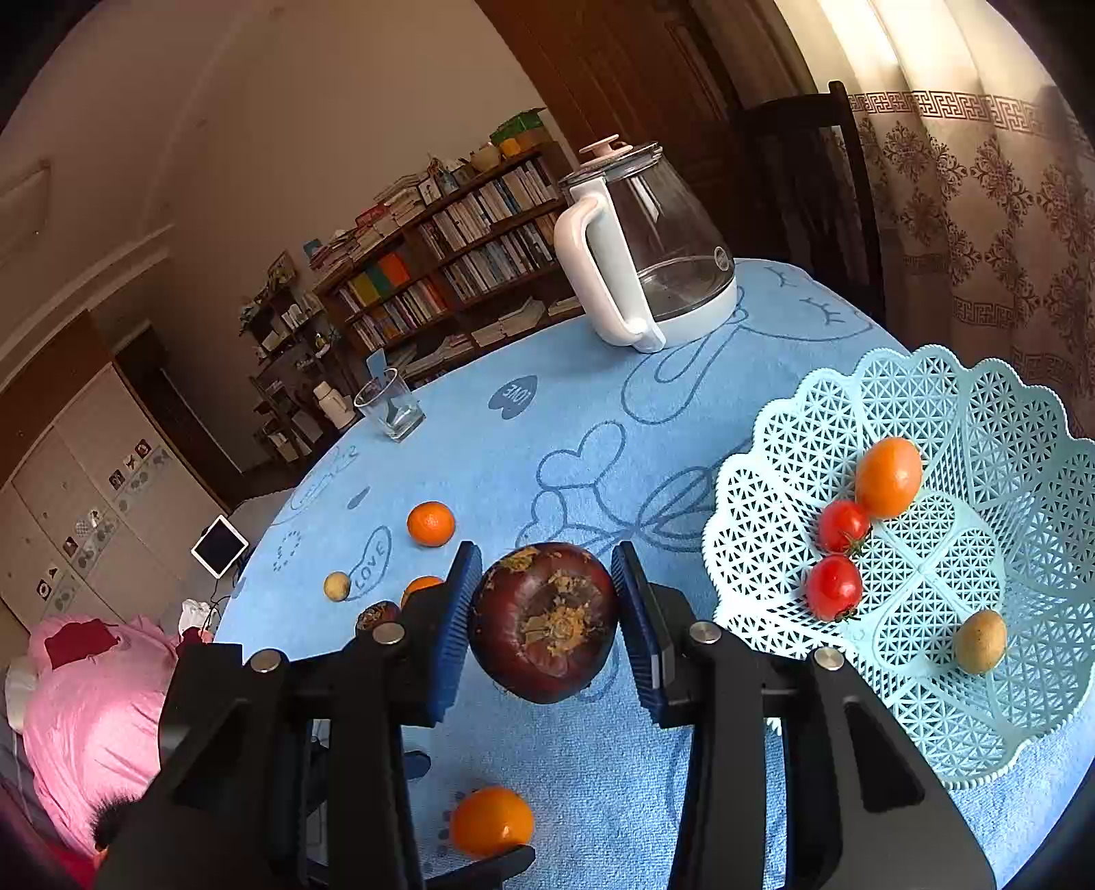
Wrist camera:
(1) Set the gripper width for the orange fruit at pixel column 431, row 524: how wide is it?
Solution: Probably around 37 mm.
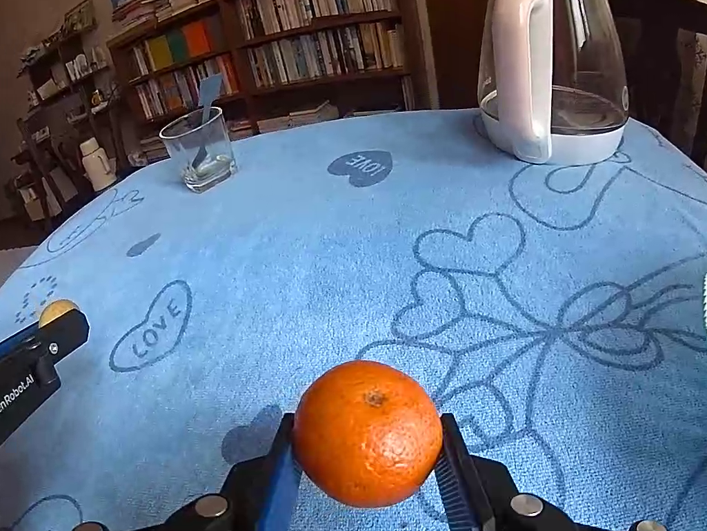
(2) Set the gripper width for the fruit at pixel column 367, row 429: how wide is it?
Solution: Probably around 36 mm.
